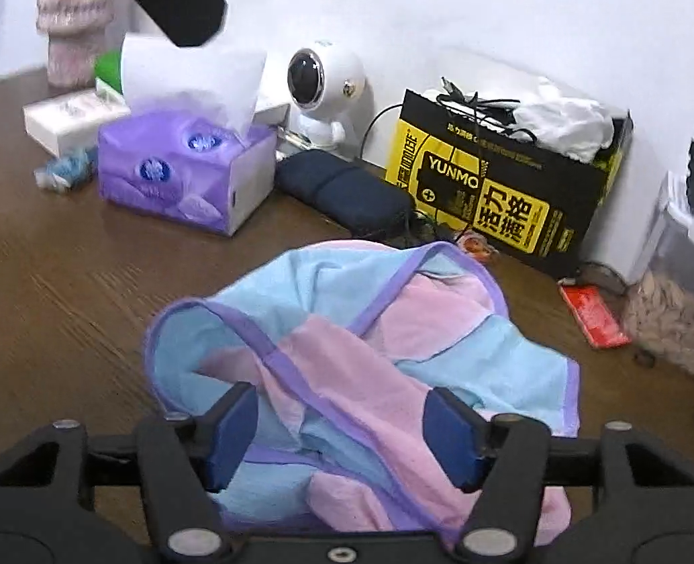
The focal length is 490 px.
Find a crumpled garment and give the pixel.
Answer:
[361,351]

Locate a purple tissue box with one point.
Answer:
(183, 169)

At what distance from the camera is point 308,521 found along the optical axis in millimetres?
207

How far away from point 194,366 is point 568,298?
0.981 ft

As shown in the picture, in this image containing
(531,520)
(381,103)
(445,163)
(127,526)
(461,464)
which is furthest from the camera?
(381,103)

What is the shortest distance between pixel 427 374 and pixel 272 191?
244mm

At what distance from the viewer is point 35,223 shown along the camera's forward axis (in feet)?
1.185

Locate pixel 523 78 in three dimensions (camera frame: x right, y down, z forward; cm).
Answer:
(16.1, -18.5, 41.0)

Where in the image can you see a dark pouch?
[342, 192]

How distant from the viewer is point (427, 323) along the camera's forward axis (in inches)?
13.03

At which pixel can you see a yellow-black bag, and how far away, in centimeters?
[503, 190], 39.2 centimeters

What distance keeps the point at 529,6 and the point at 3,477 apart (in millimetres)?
477

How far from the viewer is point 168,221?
39.3cm

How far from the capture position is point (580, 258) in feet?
1.491

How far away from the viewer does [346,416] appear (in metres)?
0.219

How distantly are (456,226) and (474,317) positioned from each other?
0.439 ft

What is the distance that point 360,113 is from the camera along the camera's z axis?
51.9 cm

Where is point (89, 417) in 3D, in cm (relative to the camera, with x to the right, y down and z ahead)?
(-13.8, 7.3, 23.6)

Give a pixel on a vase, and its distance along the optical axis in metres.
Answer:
(70, 15), 0.569 metres

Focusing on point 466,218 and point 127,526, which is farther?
point 466,218

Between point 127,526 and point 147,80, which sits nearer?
point 127,526

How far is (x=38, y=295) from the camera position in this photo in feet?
0.980
